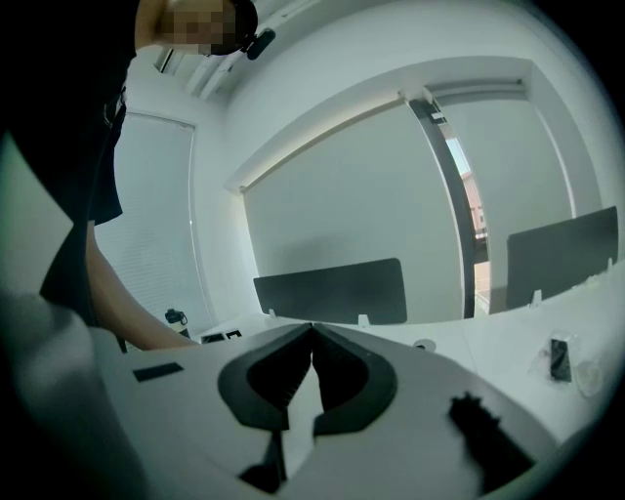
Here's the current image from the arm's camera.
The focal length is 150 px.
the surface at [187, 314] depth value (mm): 709
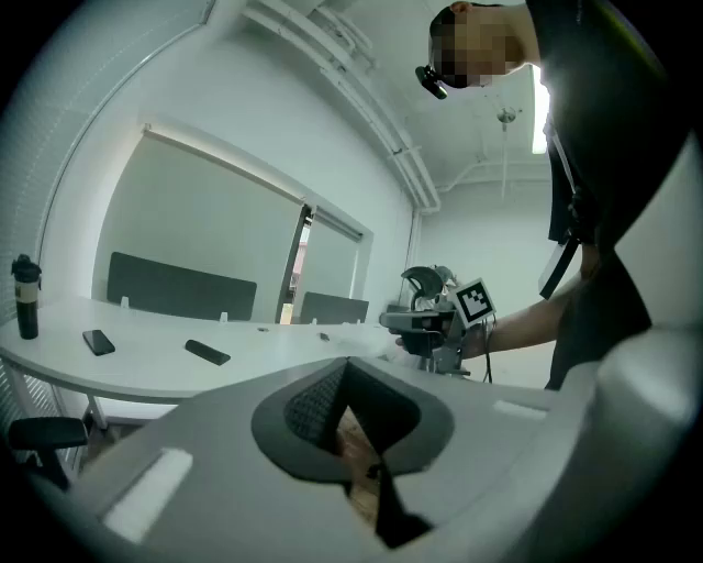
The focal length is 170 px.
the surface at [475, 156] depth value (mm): 1997
